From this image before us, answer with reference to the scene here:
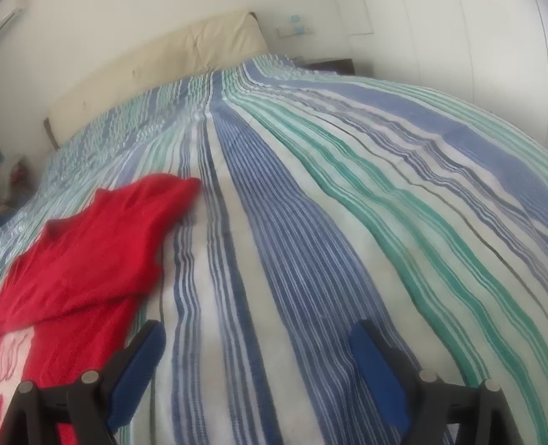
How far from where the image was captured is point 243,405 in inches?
3.29

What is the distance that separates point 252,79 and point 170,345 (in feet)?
3.76

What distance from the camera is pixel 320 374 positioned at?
0.09m

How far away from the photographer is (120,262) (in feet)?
0.54

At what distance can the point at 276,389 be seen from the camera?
0.09 metres

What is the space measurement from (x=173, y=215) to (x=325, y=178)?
133mm

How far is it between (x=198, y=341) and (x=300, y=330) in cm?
5.2

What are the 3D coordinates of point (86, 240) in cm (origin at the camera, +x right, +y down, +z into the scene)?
(-21.3, 1.5, 23.6)

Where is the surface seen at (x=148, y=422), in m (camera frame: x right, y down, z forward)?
(-0.057, 0.090, 0.080)

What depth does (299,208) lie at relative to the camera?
0.597 ft

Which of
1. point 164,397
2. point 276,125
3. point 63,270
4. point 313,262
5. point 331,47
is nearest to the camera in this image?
point 164,397

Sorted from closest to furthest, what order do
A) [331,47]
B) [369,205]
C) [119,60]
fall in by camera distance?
[369,205]
[119,60]
[331,47]

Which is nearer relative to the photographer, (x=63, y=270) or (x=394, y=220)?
(x=394, y=220)

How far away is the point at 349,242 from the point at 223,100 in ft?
2.47

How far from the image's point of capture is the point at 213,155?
0.31 meters

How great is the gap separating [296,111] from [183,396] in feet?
1.18

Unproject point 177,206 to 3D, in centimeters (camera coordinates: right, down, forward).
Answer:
(-8.7, -1.6, 21.9)

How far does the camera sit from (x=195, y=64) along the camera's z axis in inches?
51.83

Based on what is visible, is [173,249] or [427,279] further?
[173,249]

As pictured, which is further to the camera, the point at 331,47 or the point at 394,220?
the point at 331,47

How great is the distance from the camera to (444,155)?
0.611ft

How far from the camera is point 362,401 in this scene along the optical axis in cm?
7.5

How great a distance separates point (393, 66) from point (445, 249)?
1.59 meters
